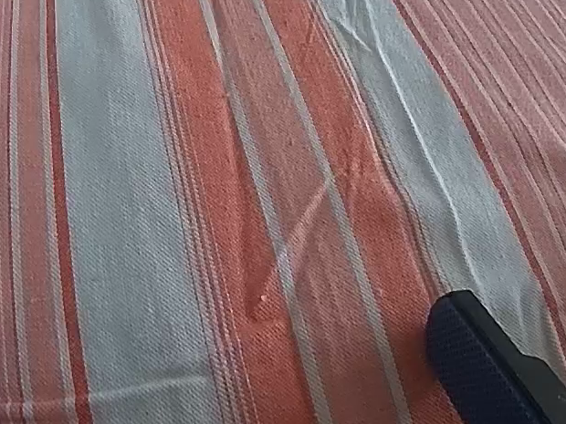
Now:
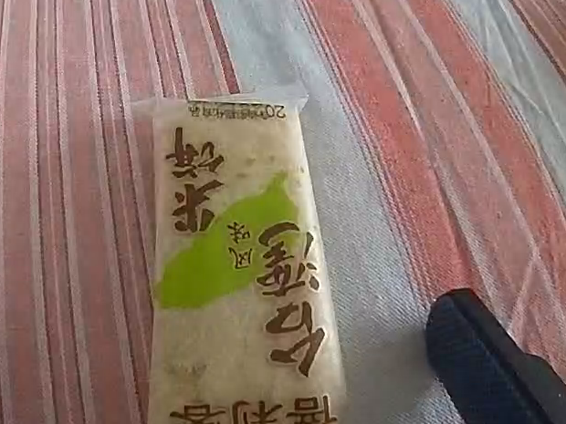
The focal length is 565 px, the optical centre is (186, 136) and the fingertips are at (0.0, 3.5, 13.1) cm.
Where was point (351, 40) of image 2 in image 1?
out of view
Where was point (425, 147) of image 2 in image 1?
[223, 77]
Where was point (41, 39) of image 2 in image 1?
out of view
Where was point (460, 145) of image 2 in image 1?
[262, 77]
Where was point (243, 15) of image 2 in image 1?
out of view
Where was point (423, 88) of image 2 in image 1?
[234, 27]
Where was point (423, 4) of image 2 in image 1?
out of view
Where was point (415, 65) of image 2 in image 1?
[233, 7]
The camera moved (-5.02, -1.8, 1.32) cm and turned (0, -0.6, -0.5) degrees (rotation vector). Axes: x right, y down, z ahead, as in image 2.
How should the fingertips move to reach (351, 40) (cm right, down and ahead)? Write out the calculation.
Match in image 1: out of view, so can't triangulate
Depth by eye: about 15.8 cm
Right of the camera: about 4.8 cm
Down from the camera: about -2.8 cm
Offset = (right, down, depth) - fingertips = (4.8, -2.8, 15.8) - (0.0, 3.5, 13.1) = (4.8, -6.3, 2.7) cm
Between the fingers? no
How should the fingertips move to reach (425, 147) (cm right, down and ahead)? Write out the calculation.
Match in image 1: (223, 77)
Lens distortion: too large to triangulate
Depth by eye: about 13.6 cm
Right of the camera: about 6.2 cm
Down from the camera: about 0.3 cm
Offset = (right, down, depth) - fingertips = (6.2, 0.3, 13.6) - (0.0, 3.5, 13.1) = (6.2, -3.2, 0.5) cm
Between the fingers? no
